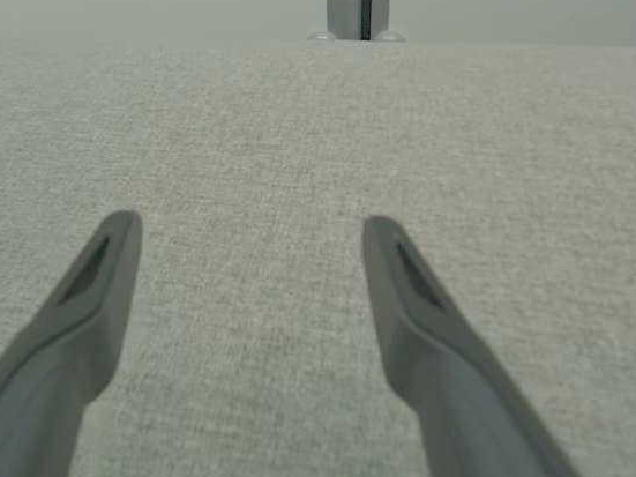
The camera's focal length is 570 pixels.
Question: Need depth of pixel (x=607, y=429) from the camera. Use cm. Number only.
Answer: 13.1

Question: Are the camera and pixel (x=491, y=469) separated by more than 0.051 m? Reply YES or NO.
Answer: YES

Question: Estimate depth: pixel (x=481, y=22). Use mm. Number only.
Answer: 556

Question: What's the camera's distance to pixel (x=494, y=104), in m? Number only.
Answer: 0.239

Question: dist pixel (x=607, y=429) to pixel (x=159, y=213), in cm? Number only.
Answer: 13.7

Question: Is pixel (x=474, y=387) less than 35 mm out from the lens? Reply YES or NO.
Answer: NO

